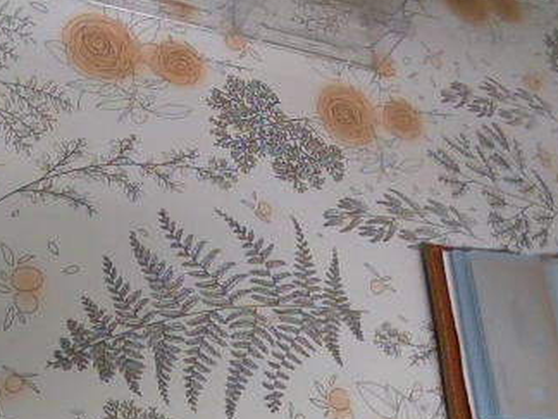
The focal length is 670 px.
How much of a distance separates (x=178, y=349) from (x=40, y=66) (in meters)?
0.15

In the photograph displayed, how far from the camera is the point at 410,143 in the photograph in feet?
1.37

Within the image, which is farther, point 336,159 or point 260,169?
point 336,159

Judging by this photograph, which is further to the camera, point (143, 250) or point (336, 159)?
point (336, 159)

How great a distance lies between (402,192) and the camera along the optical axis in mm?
397

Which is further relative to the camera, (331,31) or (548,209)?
(548,209)

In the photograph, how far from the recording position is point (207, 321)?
0.30 metres

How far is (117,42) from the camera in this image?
1.116 feet

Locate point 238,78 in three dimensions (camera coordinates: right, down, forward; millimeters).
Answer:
(-23, -72, 371)

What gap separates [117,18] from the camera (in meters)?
0.35

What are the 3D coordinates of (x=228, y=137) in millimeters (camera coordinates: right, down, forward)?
(-27, -38, 351)

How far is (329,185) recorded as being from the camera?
37.3 cm

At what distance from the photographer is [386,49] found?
0.44 meters

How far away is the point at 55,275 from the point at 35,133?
6.8 cm

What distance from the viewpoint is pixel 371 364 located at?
0.34 meters

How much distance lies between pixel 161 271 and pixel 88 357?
2.06 inches

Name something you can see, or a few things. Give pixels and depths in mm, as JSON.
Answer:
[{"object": "card holder", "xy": [551, 342], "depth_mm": 387}]

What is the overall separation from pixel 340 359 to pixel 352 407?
0.076 feet
